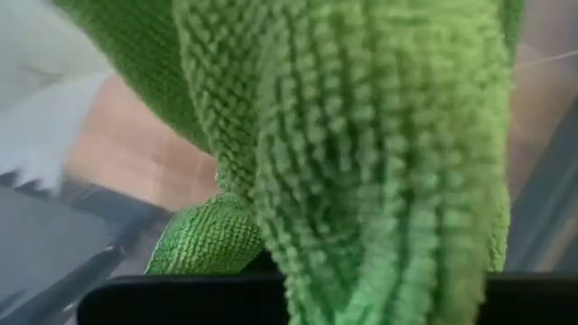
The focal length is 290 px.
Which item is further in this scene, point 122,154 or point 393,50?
point 122,154

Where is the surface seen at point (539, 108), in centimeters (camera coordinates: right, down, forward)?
(15.9, -3.5, 18.9)

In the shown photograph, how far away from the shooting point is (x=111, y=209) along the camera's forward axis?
196mm

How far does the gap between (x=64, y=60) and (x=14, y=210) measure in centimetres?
10.7

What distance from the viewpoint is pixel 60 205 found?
19.4cm

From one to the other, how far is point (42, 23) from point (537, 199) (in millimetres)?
335

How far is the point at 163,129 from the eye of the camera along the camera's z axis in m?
0.184

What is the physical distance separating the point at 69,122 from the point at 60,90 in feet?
0.063

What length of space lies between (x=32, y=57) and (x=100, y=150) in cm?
6.4

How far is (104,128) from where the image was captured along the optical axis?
0.600 ft

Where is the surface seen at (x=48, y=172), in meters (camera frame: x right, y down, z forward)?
(-0.160, 0.006, 0.189)

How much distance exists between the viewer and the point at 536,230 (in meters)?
0.210

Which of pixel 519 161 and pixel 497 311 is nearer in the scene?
pixel 497 311

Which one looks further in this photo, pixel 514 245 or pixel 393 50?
pixel 514 245

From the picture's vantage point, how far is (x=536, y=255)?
215 millimetres

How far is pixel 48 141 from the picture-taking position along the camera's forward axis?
184 mm

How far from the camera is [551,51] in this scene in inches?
7.11
